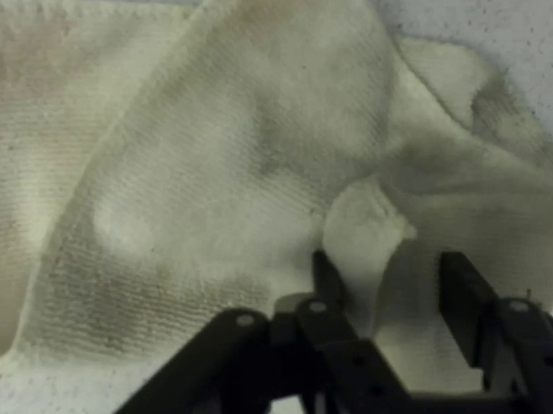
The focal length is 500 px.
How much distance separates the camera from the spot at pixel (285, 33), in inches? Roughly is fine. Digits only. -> 6
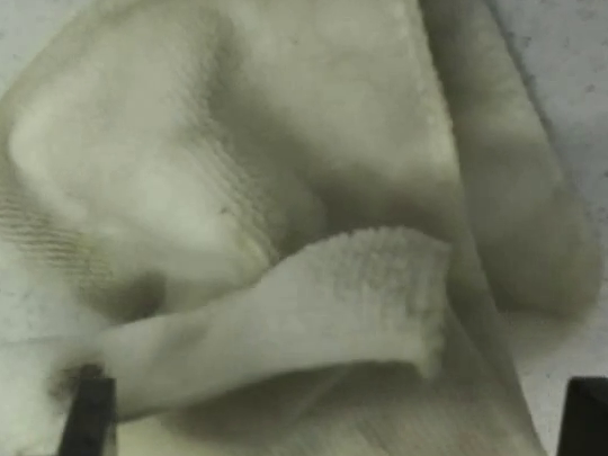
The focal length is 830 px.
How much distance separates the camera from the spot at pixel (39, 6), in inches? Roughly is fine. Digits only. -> 7
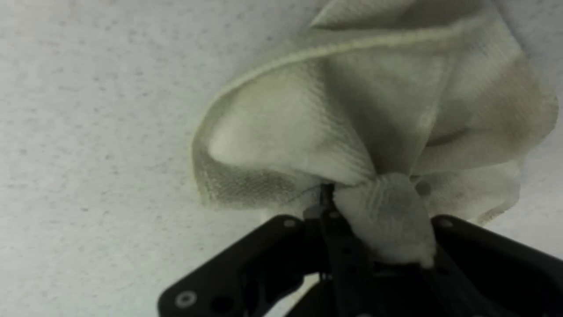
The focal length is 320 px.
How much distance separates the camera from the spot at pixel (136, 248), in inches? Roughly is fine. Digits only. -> 7
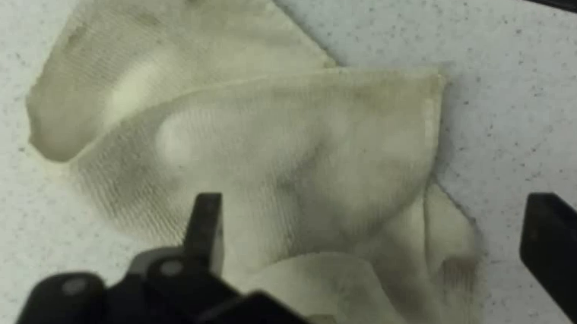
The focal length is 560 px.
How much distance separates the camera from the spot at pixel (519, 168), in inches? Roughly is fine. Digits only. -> 10
